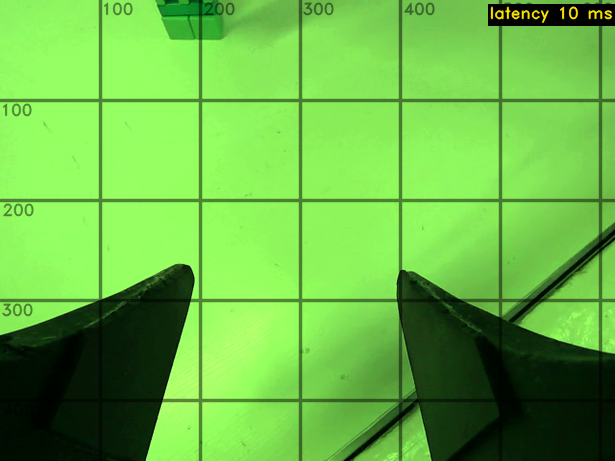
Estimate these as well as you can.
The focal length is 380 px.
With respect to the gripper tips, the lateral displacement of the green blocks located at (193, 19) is 12.0 cm to the left.
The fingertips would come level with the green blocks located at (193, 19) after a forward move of 35.2 cm.
